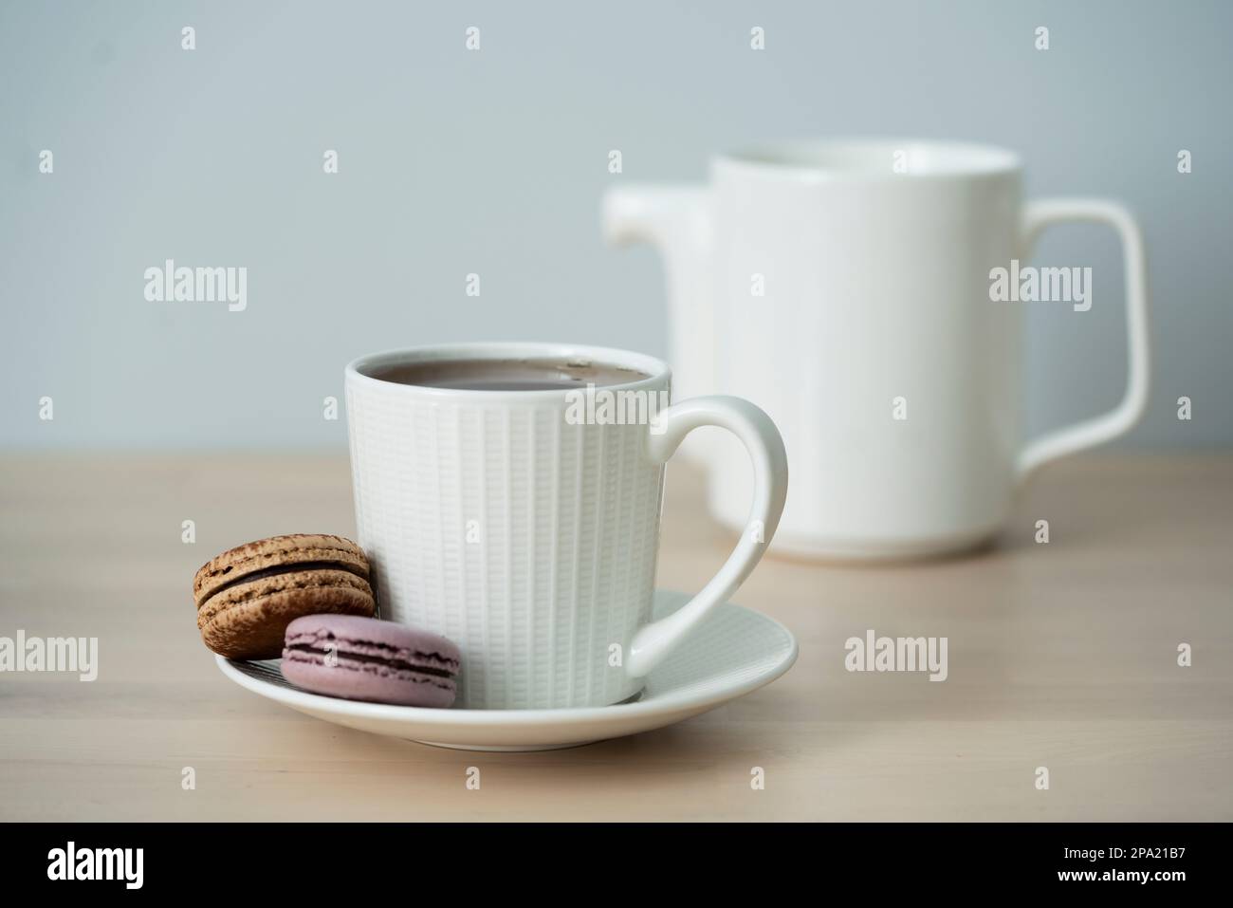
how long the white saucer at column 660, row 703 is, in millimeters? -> ~143 mm
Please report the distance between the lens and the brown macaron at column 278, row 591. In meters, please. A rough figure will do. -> ~0.60 m
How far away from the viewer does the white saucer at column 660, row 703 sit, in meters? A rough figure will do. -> ~0.58 m
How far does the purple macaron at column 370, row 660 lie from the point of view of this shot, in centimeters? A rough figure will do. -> ~58 cm
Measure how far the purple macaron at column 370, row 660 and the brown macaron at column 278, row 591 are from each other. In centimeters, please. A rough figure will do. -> ~4 cm
